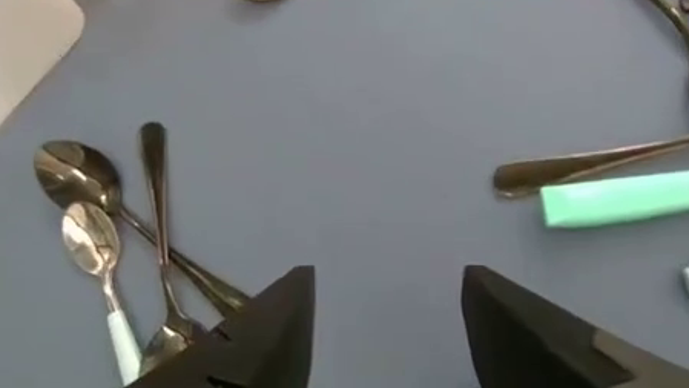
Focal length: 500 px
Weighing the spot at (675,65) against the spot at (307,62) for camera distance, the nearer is the spot at (675,65).
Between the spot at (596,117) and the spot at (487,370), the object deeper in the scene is the spot at (596,117).
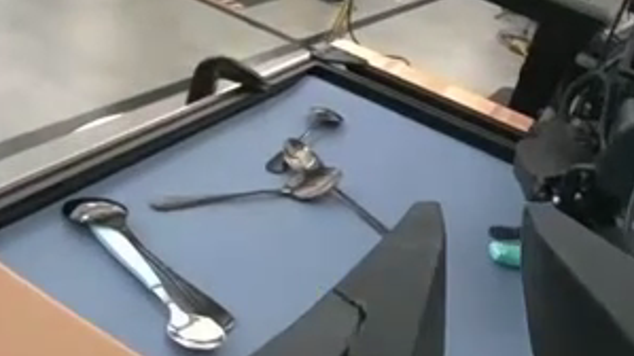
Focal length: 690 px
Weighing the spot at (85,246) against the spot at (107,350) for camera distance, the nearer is the spot at (107,350).
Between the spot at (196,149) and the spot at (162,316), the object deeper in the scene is the spot at (196,149).
